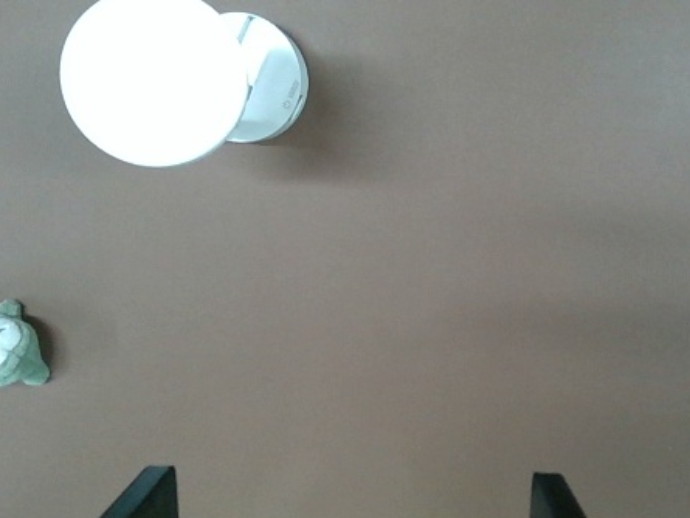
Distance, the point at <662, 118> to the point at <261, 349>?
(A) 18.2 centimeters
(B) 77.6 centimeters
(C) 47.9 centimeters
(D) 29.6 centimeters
C

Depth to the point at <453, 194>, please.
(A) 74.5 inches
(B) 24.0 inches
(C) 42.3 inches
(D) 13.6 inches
B

